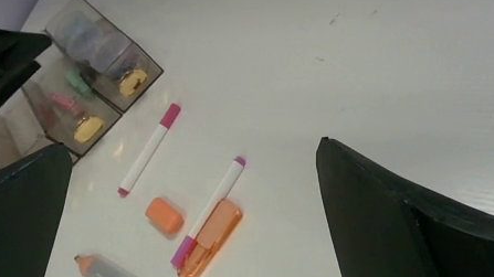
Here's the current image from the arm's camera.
If a grasp were aimed at the exact centre of this view, on which side of the orange cap at (163, 213) would the gripper close, left or right?
=> Right.
With x growing to the right, is centre_x minus the orange cap at (163, 213)'s x greater than zero?
=> Yes.
